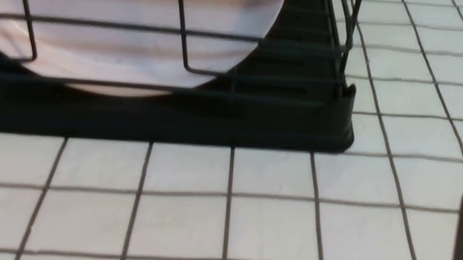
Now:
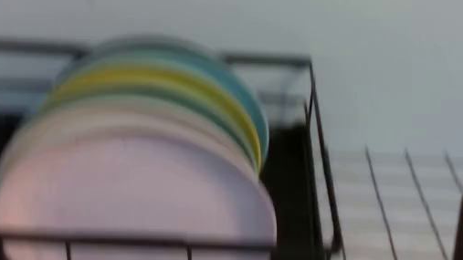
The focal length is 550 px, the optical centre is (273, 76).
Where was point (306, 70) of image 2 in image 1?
out of view
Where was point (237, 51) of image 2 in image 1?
out of view
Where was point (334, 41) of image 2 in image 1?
out of view
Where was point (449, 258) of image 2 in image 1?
out of view
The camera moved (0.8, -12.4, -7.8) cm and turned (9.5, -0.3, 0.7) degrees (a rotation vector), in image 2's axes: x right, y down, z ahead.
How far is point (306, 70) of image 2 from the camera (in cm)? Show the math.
Same point in image 1: out of view, so can't triangulate
Depth ≈ 58.6 cm
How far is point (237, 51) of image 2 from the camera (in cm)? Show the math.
Same point in image 1: out of view, so can't triangulate
Depth ≈ 56.5 cm
